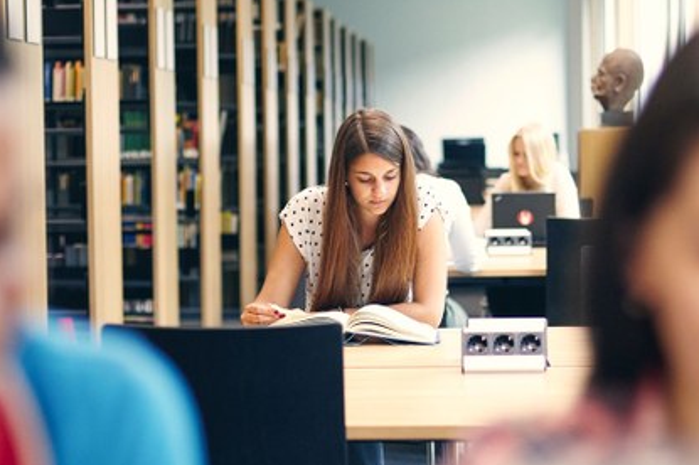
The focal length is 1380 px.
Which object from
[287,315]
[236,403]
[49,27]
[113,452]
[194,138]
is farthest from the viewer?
[194,138]

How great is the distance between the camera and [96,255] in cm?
618

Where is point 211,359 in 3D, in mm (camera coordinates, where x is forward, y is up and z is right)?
(2242, -205, -223)

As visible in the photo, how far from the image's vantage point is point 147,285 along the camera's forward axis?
7.94 m

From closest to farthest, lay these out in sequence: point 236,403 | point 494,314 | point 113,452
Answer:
1. point 113,452
2. point 236,403
3. point 494,314

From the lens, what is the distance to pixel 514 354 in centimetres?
284

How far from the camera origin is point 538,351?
2864 millimetres

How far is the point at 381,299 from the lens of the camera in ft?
11.7

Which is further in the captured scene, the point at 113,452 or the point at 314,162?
the point at 314,162

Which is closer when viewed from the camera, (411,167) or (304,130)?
(411,167)

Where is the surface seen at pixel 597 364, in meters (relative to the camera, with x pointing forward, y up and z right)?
(0.86, -0.08, 0.15)

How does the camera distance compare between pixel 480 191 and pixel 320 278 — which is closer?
pixel 320 278

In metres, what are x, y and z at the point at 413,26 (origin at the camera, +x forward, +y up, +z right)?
(19.46, 2.91, 0.90)

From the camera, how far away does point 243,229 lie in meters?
9.49

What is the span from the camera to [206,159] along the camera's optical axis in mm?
8547

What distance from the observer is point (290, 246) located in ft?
12.2

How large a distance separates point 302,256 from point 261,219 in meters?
6.99

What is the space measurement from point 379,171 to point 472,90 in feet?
52.0

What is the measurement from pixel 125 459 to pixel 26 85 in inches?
7.3

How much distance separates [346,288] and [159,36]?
3.98m

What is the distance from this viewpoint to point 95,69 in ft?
20.1

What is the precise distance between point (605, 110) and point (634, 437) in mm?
5381

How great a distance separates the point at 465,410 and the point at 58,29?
510 centimetres
